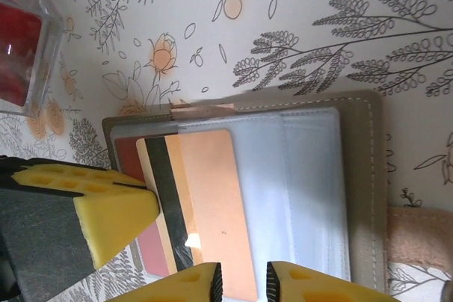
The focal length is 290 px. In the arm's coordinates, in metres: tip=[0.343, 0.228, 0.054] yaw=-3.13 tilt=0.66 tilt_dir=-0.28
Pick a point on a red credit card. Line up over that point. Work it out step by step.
Red credit card: at (153, 254)
Where the gripper would land: (292, 232)
Offset right in the image ~ -0.088 m
Offset up in the image ~ -0.039 m
Image right, in the arm's axes = (cos(yaw), sin(yaw)) = (cos(-3.13), sin(-3.13)) = (-1.000, -0.012)
Image up, in the arm's axes = (-sin(yaw), cos(yaw)) = (0.012, -1.000)
Move = offset right * image right + offset up * image up = -0.088 * (-1.000, -0.012) + (-0.039) * (0.012, -1.000) = (0.088, 0.040) m
Goal = tip + move = (0.343, 0.228) + (0.088, 0.040) = (0.431, 0.268) m
Length of the move = sqrt(0.088**2 + 0.040**2) = 0.097 m
Lined up to begin with (within 0.02 m)? 0.097 >= 0.02, so no
